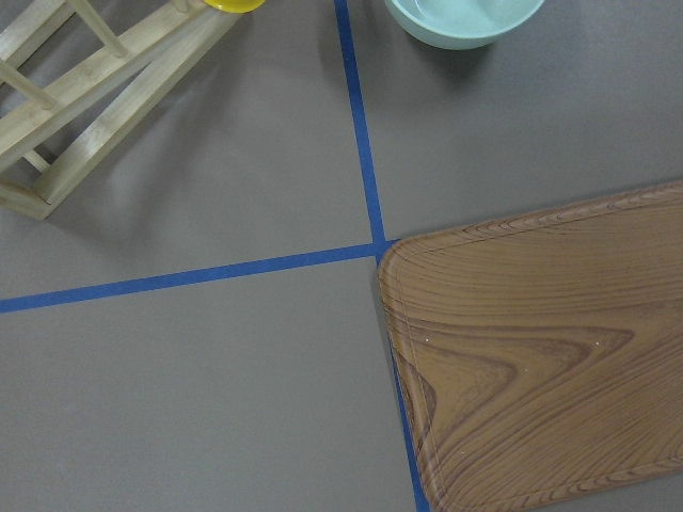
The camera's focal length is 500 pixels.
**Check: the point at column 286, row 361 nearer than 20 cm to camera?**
No.

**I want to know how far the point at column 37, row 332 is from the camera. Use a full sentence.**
The image puts the point at column 37, row 332 at a depth of 37.5 cm.

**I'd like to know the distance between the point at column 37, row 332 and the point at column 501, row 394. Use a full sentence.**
The point at column 37, row 332 and the point at column 501, row 394 are 35.2 cm apart.

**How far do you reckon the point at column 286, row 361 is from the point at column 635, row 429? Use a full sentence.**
Going straight from the point at column 286, row 361 to the point at column 635, row 429 covers 26.8 cm.

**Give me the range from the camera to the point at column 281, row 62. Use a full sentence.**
From the lens, the point at column 281, row 62 is about 39.9 cm away.

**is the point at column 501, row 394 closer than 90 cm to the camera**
Yes.

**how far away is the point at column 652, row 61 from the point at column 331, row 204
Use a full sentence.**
The point at column 331, row 204 and the point at column 652, row 61 are 29.2 cm apart.

